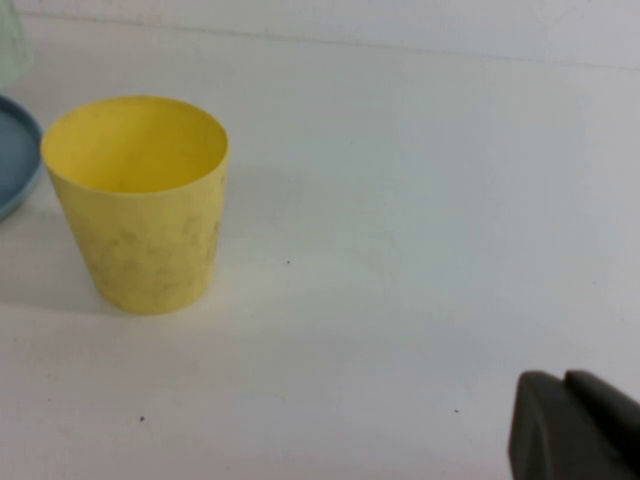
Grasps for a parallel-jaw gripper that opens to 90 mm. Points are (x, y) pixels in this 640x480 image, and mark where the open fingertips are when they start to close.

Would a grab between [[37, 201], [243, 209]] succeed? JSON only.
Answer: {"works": true}

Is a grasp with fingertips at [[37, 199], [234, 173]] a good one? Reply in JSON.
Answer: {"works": true}

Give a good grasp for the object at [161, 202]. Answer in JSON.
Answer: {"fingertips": [[38, 203], [241, 189]]}

